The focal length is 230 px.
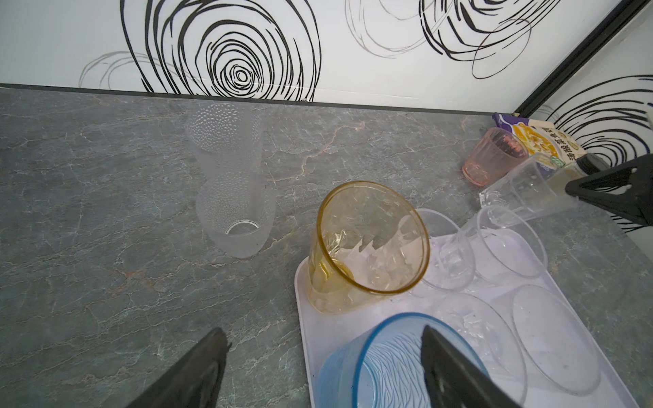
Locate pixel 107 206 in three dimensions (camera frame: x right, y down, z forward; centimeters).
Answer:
(-25.7, -0.1, 27.1)

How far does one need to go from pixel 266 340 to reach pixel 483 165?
1.418ft

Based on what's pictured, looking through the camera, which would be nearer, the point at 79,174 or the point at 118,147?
the point at 79,174

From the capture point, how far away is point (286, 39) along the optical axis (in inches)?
15.96

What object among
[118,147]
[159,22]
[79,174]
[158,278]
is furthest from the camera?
[159,22]

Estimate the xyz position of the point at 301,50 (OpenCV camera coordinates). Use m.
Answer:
(-0.044, -0.273, 0.424)

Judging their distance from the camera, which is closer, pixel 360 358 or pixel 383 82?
pixel 360 358

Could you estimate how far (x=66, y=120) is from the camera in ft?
1.048

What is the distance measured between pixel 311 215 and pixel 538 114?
0.740 metres

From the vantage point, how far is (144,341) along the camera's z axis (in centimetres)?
21.5

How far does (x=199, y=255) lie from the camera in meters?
0.266

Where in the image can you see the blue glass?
[353, 371]

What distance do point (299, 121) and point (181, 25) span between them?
224 mm

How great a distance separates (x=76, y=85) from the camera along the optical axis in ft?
1.236

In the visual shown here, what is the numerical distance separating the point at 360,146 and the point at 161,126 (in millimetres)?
324

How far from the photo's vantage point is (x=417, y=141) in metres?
0.472

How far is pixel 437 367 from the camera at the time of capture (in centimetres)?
8.0

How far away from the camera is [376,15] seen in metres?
0.406
